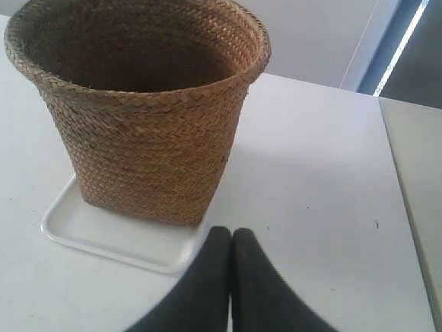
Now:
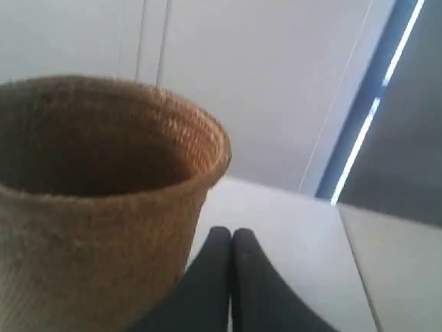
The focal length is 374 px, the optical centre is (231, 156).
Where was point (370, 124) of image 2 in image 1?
[422, 12]
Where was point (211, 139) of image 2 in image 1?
[251, 37]
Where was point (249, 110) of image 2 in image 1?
[291, 2]
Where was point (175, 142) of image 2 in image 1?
[216, 41]
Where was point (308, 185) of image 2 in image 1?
[350, 80]
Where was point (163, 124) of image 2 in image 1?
[204, 23]
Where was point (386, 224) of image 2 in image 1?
[426, 117]
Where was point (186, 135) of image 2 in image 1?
[226, 33]
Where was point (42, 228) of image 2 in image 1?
[111, 117]
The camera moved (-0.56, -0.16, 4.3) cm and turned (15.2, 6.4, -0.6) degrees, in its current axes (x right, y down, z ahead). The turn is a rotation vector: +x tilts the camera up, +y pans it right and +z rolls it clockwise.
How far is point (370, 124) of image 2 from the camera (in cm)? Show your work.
Match in image 1: (422, 12)
Lens distortion: small
Without the rotation = (422, 12) rotated by (-15.2, -6.4, 0.6) degrees = (363, 123)
Shift in x = 363 − 370 = -7 px, too small to triangulate
Depth ≈ 102.7 cm
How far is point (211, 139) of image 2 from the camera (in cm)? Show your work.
Match in image 1: (251, 37)
Lens distortion: small
Without the rotation = (251, 37) rotated by (-15.2, -6.4, 0.6) degrees = (210, 140)
Shift in x = 210 − 211 = -1 px, too small to triangulate
Depth ≈ 42.5 cm
